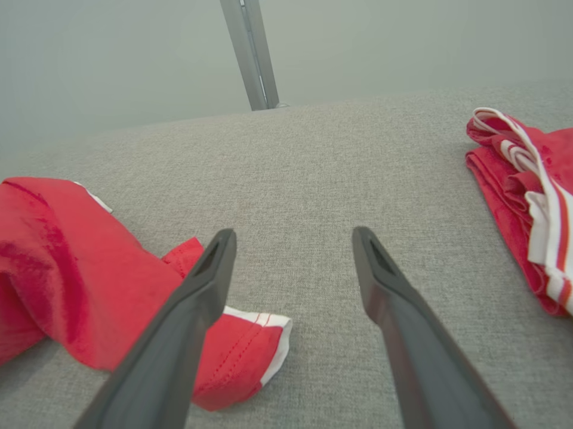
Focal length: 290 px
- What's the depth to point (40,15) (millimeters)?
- 622 mm from the camera.
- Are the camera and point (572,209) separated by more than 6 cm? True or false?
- True.
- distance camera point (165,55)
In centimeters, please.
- 65.6 cm.
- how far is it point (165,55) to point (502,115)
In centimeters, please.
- 69.3 cm or so.
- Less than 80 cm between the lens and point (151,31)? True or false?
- True.
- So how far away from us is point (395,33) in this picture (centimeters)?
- Point (395,33) sits about 57.5 cm away.
